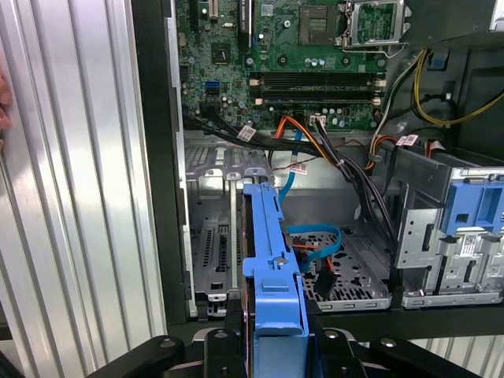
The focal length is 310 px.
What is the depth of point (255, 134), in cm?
31.9
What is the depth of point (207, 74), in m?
0.362
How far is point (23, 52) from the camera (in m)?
0.358
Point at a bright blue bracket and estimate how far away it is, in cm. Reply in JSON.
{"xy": [280, 334], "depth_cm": 11.9}
